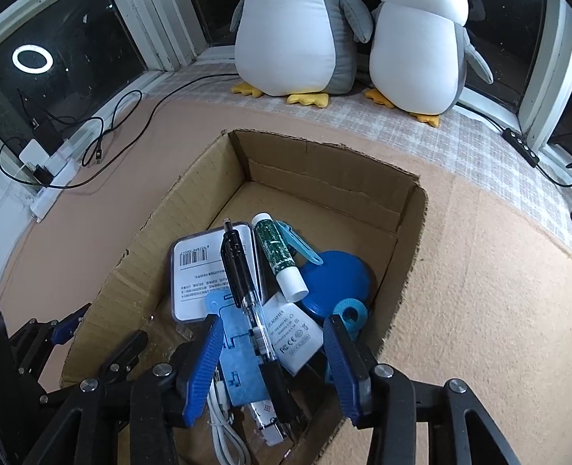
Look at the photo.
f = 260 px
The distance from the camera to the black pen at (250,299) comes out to 147 millimetres.
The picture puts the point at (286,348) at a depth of 147 millimetres.
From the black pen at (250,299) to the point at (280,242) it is 48 millimetres.
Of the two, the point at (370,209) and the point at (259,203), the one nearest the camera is the point at (370,209).
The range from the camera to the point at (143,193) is 276 millimetres.
